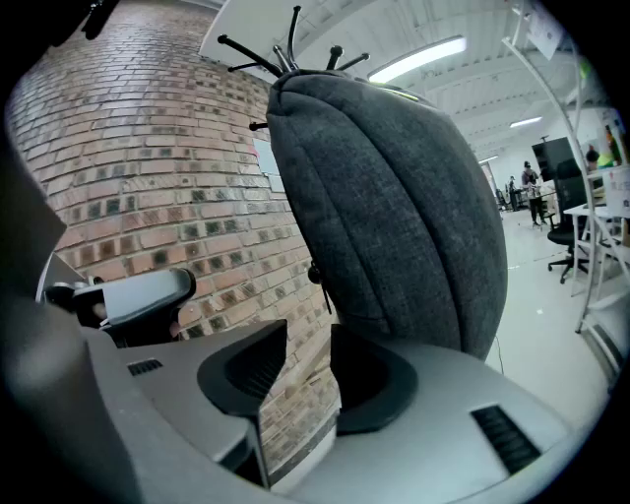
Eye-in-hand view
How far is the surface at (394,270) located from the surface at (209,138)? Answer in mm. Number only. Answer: 770
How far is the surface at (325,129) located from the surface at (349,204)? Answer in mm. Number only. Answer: 58
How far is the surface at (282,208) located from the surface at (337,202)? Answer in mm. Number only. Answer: 634
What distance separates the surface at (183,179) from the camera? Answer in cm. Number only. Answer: 38.2
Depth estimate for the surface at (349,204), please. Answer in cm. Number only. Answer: 8.3
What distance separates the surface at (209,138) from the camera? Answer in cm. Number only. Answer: 45.3
